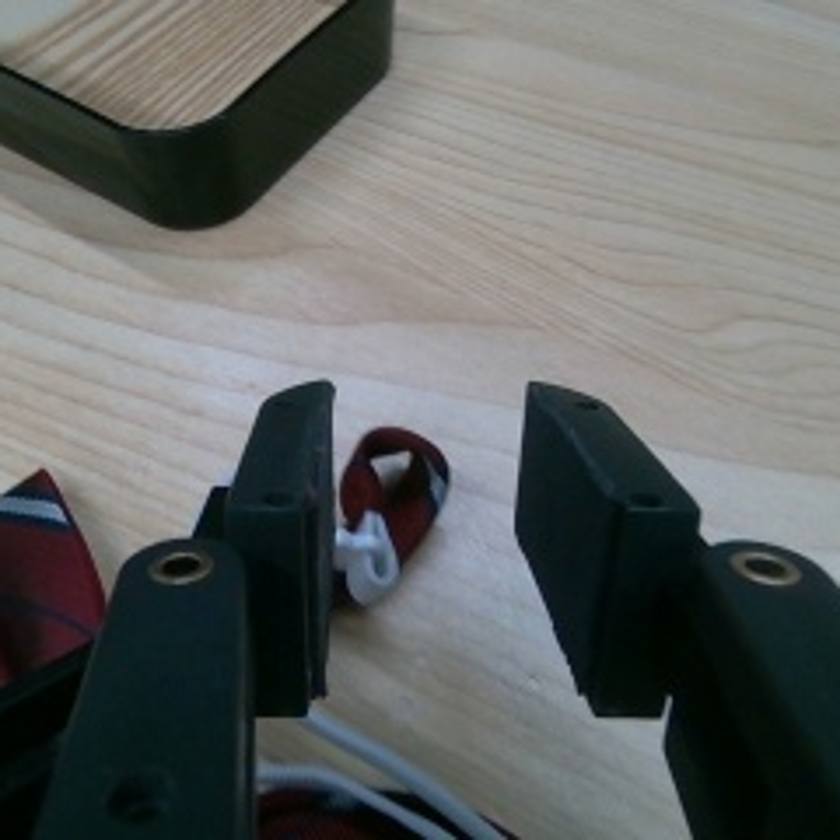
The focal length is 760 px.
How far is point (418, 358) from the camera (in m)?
0.169
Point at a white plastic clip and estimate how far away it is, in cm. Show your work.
Pixel: (365, 558)
Endpoints: (353, 533), (387, 594)
Span in pixels = sqrt((387 - 353)**2 + (594 - 533)**2) = 70 px
Actual span ~ 1.2 cm
Distance from the camera = focal length * actual span / span in pixels = 760 * 1.2 / 70 = 13.0 cm
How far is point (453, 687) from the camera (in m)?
0.134
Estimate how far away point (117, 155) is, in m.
0.173
